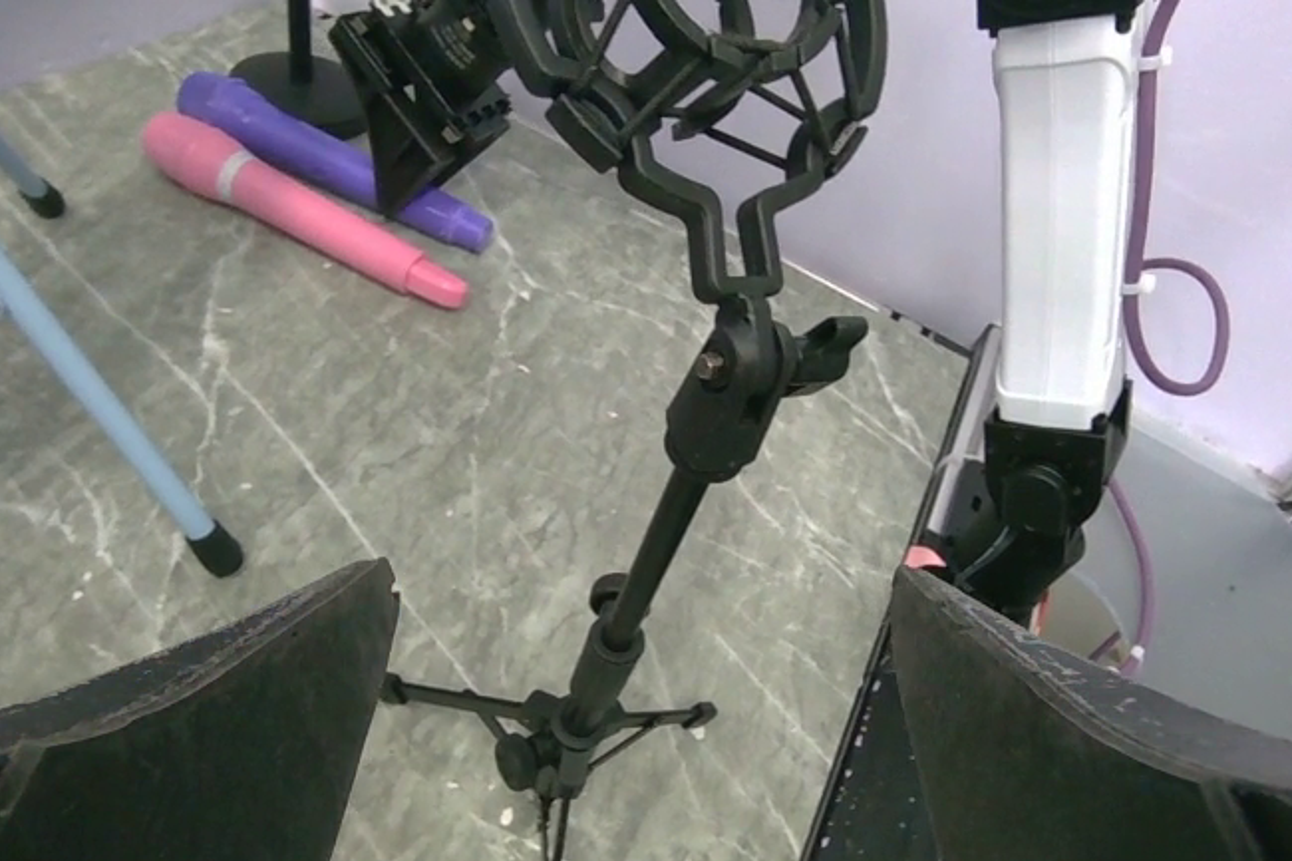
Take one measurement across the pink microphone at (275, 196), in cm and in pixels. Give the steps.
True size ≈ 23.8 cm
Edges: (144, 130), (467, 292)
Size in pixels = √((467 - 144)² + (292 - 130)²) = 361 px
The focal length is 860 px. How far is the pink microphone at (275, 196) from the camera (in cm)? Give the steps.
Distance = focal length × true size / size in pixels = 860 × 23.8 / 361 = 56.7 cm
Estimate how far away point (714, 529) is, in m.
0.532
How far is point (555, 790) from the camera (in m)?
0.331
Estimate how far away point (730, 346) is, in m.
0.181
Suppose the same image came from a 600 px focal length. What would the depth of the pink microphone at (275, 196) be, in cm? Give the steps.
Distance = focal length × true size / size in pixels = 600 × 23.8 / 361 = 39.6 cm
